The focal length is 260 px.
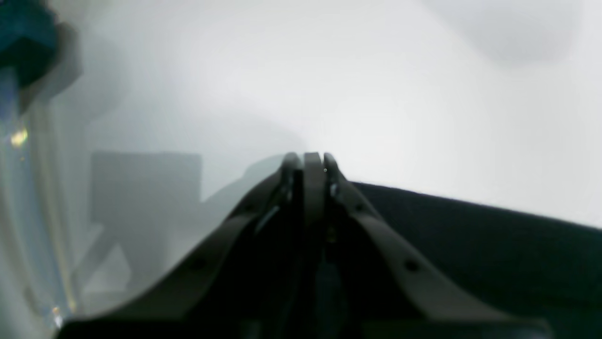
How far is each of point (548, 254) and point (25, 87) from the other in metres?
0.26

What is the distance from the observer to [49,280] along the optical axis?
4.69 inches

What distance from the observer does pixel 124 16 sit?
0.369ft

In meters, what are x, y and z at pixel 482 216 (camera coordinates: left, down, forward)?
(-0.081, 0.020, 0.116)

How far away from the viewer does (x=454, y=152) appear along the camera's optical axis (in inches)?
4.71

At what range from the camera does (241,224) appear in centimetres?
7.6

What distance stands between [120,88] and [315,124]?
9.0cm

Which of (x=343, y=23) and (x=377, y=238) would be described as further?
(x=343, y=23)

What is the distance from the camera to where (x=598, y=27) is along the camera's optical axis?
12.2 centimetres

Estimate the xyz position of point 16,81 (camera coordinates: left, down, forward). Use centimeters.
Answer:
(13.0, -4.1, 11.1)

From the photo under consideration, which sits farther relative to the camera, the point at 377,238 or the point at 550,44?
the point at 550,44

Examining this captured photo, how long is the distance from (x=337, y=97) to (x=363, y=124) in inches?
0.67

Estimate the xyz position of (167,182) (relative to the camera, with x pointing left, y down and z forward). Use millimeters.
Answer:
(64, 5, 118)

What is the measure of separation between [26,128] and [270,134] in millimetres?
114

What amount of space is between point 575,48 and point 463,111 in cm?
6.4

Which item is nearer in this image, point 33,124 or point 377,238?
point 377,238

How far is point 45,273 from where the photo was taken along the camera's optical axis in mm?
119

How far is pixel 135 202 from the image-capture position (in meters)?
0.12

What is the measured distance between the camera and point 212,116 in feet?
0.38

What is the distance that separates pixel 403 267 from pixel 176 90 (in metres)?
0.11

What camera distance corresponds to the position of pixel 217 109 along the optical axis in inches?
4.54
